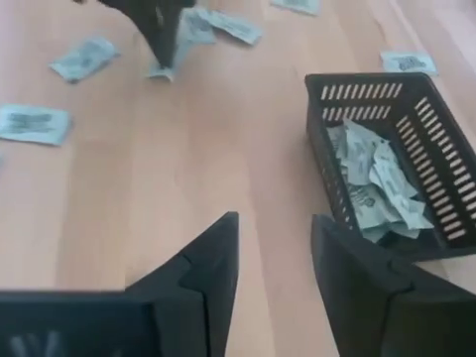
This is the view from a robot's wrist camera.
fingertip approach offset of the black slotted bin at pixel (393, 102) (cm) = 20.2
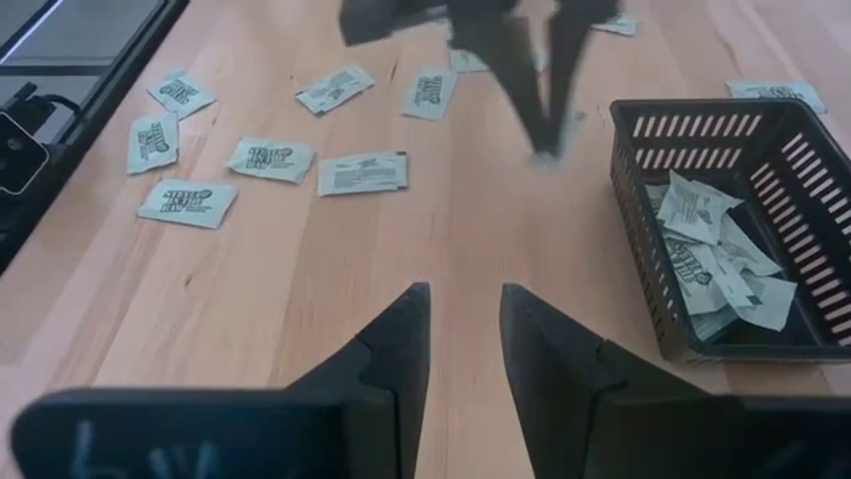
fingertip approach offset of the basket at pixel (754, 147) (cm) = 18.0
